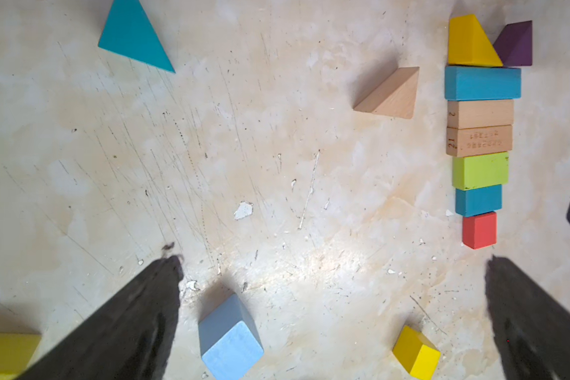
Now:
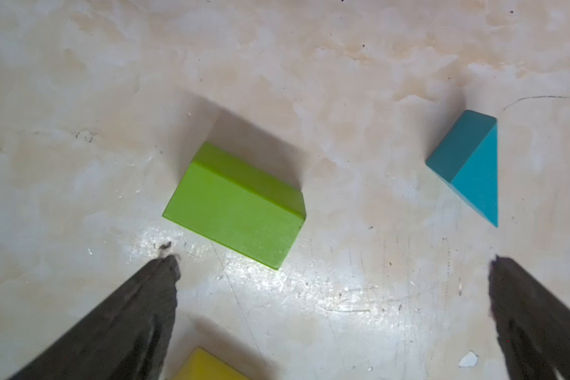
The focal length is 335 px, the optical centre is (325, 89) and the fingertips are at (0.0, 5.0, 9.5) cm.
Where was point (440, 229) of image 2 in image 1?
[155, 105]
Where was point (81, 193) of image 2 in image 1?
out of view
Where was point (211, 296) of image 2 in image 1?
out of view
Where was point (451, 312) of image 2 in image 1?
[205, 176]
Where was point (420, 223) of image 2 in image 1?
[130, 107]
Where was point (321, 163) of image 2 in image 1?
out of view
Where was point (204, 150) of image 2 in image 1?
out of view
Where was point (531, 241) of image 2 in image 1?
[256, 85]
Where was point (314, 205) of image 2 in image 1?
out of view
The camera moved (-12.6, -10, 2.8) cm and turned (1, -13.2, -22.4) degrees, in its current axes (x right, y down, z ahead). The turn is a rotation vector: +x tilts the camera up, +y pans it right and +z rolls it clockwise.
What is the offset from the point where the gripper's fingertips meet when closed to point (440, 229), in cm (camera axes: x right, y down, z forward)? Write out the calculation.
Match in image 1: (155, 105)
Lens distortion: small
Corrected for the turn = (155, 105) rotated by (-1, 13.2, 22.4) degrees = (247, 63)
Disparity in x = 247 - 440 = -193 px
Pixels from centre = 247 - 325 = -78 px
Depth = (focal length * move right - pixels from centre * move ahead) / disparity = (335 * (-12.6) - (-78) * 2.8) / (-193) = (-4221 - (-218.4)) / (-193) = -4002.6 / (-193) = 20.7 cm
Right of the camera ≈ 7.1 cm
Down from the camera ≈ 8.1 cm
From the fingertips = (right, down, depth) - fingertips = (7.1, 8.1, 20.7) - (0.0, 5.0, 9.5) = (7.1, 3.1, 11.2) cm
Between the fingers? no
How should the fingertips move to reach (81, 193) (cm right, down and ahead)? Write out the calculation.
Match in image 1: out of view, so can't triangulate
Depth ≈ 17.0 cm
Right of the camera ≈ -12.4 cm
Down from the camera ≈ 5.0 cm
From the fingertips = (right, down, depth) - fingertips = (-12.4, 5.0, 17.0) - (0.0, 5.0, 9.5) = (-12.4, 0.0, 7.5) cm
Between the fingers? no
